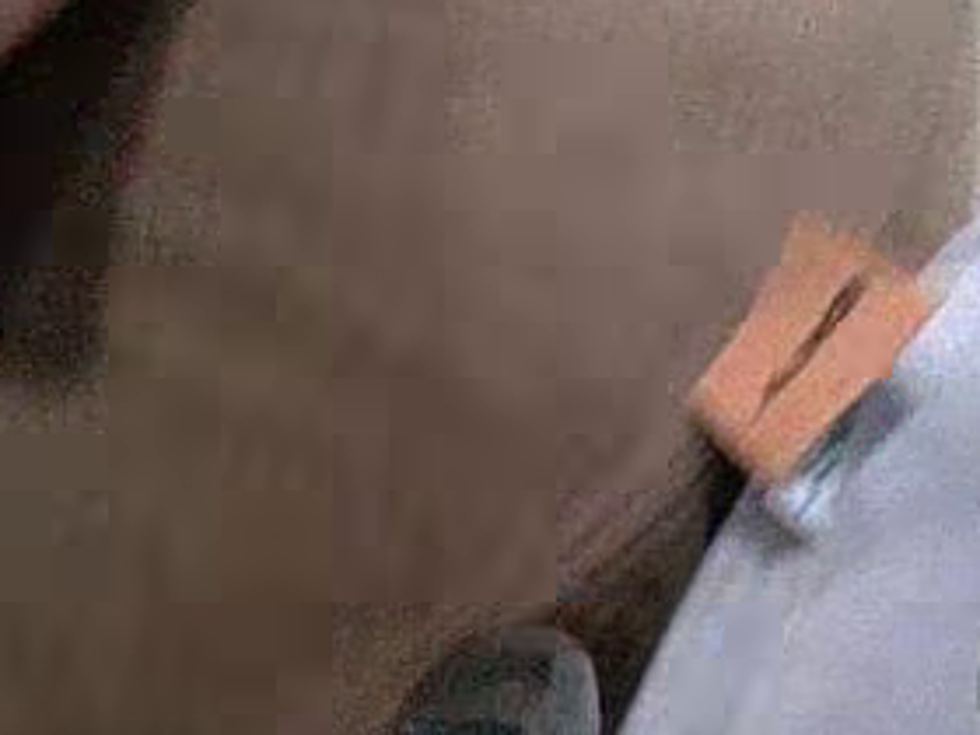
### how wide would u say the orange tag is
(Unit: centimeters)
5 centimetres.

